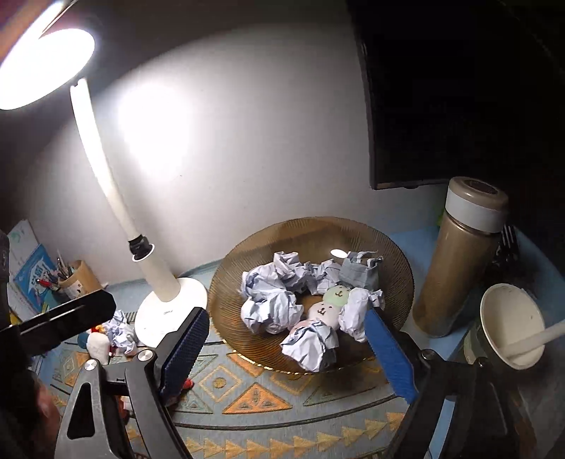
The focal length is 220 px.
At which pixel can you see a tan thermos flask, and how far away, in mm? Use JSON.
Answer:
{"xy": [455, 268], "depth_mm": 171}

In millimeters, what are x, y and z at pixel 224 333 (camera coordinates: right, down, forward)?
(-71, 98, 236)

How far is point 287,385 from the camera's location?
0.758 feet

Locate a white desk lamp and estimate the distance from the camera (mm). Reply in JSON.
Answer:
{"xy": [169, 303], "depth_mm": 348}

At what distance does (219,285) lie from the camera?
0.985 ft

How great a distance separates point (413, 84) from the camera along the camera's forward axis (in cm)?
15.7

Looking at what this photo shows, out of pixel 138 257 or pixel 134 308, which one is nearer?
pixel 138 257

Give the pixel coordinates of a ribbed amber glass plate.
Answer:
(395, 247)

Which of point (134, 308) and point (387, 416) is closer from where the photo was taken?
point (387, 416)

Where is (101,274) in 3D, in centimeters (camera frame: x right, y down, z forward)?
(-45.9, 6.2, 40.1)

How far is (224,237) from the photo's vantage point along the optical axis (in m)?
0.388

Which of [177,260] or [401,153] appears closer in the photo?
[401,153]

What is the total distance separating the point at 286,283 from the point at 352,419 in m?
0.207

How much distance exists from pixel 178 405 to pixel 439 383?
30.6 cm

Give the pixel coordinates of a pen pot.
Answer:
(76, 282)

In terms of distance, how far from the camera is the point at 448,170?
0.216 metres

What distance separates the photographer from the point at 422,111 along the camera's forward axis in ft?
0.574

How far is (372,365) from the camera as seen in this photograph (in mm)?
230

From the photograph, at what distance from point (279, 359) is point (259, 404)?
0.067 meters

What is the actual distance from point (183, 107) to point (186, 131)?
0.040m

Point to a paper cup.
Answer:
[509,324]

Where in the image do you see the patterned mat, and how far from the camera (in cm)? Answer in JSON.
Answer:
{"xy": [261, 392], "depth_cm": 22.7}

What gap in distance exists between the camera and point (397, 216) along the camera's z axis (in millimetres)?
401
